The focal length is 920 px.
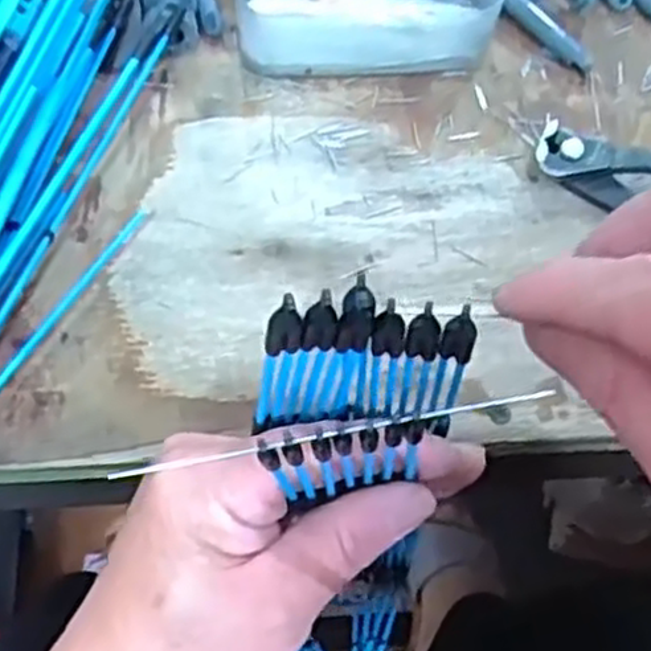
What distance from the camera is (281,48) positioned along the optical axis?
0.423m

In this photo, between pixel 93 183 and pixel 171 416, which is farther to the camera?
pixel 93 183

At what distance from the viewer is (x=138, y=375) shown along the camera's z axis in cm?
34.9

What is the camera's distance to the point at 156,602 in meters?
0.229

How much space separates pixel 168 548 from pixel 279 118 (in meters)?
0.238

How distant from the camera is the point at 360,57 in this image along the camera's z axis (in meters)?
0.429

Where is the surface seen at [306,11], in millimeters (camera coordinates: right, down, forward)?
(-9, -146, 434)

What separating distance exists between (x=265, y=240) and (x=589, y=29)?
0.204 m

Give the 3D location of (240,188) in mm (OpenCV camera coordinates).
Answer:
(-37, -59, 397)

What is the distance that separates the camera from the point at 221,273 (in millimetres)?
376

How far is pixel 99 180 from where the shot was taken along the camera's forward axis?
39.2 cm

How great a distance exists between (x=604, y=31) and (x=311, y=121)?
0.157 m

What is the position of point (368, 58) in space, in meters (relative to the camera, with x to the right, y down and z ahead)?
(0.020, -0.123, 0.429)

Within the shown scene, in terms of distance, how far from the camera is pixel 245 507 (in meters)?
0.234

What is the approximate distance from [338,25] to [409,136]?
64 mm

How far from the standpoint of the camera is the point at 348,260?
0.384 metres

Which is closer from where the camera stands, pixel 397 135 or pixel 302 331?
pixel 302 331

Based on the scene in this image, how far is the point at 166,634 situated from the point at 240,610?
1.9 centimetres

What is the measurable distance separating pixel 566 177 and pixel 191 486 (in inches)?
9.48

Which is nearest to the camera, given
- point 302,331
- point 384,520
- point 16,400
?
point 302,331

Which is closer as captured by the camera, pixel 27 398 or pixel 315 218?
pixel 27 398

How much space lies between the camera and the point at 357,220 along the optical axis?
39.4 cm

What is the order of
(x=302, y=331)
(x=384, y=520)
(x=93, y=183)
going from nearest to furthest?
(x=302, y=331) → (x=384, y=520) → (x=93, y=183)
